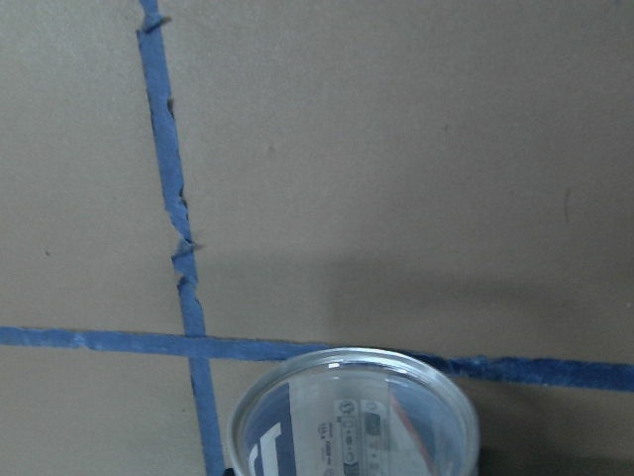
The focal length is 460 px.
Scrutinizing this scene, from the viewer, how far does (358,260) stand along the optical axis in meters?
0.168

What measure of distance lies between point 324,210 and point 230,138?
0.144ft

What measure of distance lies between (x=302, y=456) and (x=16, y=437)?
0.172 meters

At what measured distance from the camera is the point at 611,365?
0.154 m

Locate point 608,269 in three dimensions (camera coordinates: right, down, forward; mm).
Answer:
(93, 9, 147)

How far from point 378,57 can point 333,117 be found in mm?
24

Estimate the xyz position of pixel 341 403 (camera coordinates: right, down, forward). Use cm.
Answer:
(0.9, 6.0, 17.1)

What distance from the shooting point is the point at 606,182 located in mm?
141

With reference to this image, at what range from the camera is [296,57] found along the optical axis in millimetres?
156

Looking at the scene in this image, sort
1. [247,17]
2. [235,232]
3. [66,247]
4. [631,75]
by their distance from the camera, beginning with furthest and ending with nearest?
[66,247]
[235,232]
[247,17]
[631,75]

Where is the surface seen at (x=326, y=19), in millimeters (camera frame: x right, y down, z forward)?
(3, -72, 150)

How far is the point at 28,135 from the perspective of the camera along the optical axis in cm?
19.3

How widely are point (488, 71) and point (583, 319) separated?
87 millimetres

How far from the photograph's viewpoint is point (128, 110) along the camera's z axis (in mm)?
178

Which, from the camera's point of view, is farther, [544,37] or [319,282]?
[319,282]

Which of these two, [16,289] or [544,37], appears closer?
[544,37]

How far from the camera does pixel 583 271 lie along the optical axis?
0.149m

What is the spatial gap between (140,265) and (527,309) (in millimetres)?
152

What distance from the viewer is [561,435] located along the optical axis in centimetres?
16.5

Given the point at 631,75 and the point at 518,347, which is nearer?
the point at 631,75

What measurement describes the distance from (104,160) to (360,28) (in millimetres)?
113

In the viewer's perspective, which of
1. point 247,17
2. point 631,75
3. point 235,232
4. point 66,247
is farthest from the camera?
point 66,247

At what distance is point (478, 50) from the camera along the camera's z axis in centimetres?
14.1
